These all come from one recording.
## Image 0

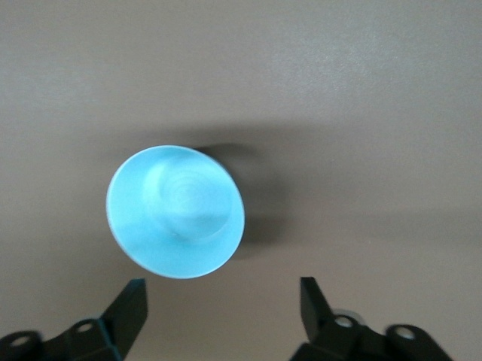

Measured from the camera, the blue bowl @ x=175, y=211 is twelve inches away.
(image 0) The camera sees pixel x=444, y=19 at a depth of nine inches.
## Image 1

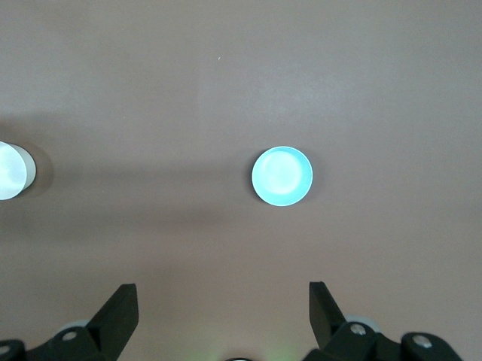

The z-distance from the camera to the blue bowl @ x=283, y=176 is twenty-four inches.
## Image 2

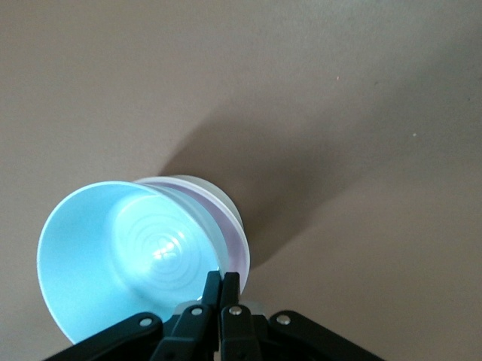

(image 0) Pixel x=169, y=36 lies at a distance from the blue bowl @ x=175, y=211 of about six inches.
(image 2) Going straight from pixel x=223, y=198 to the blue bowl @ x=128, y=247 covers three inches.
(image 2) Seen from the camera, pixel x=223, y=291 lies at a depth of five inches.
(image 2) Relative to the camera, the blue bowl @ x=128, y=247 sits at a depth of eight inches.
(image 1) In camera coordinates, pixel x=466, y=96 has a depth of twenty-three inches.
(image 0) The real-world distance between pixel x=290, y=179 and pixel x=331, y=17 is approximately six inches.
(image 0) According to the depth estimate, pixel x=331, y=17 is nine inches from the camera.
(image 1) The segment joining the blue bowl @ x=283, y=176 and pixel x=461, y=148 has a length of fifteen inches.
